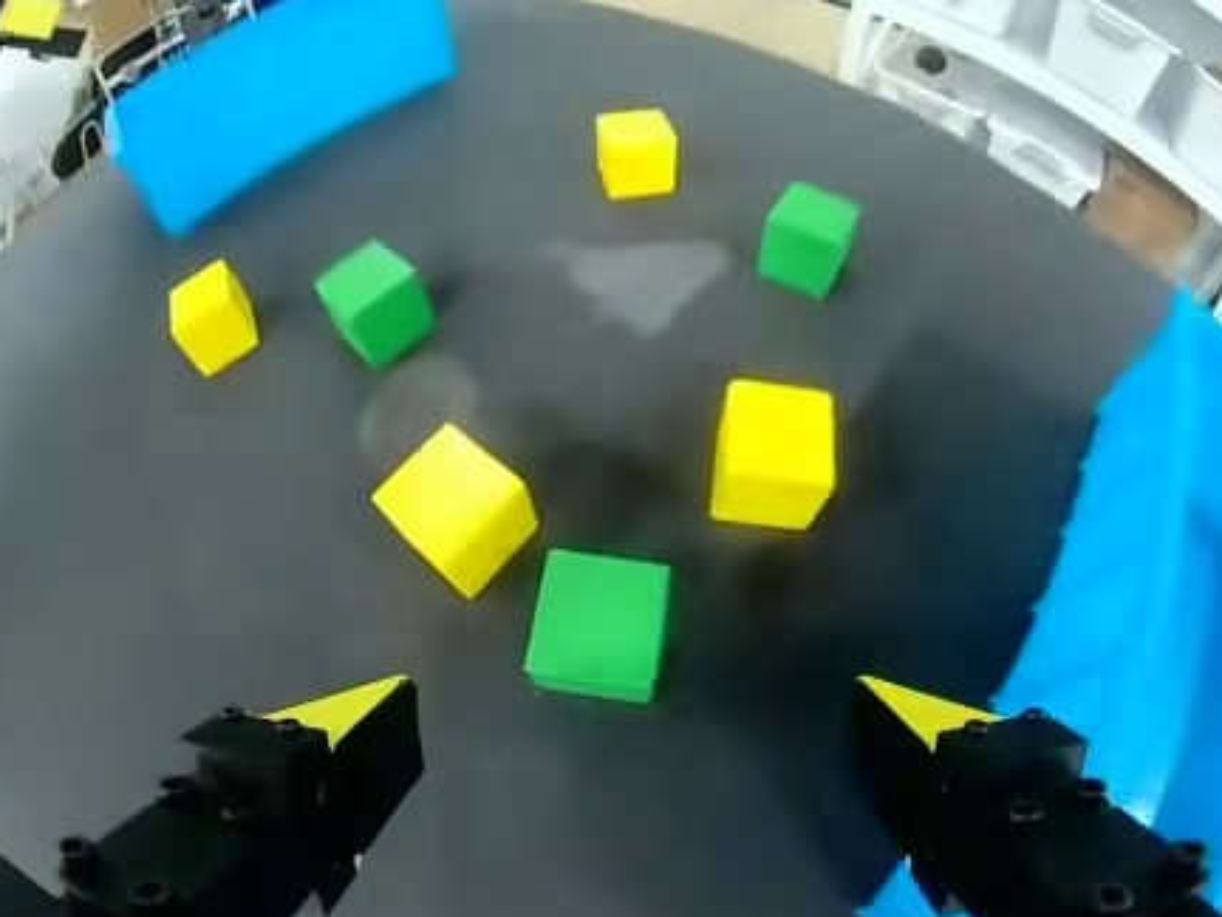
Question: If the picture were mirrored horizontally, on which side of the yellow cube at pixel (451, 499) would the small green cube at pixel (810, 230) show up, left or right?
Answer: Left

Question: A tray lid slides in from the camera's right side. Which is hidden last: the yellow cube at pixel (451, 499) or the small green cube at pixel (810, 230)?
Answer: The yellow cube

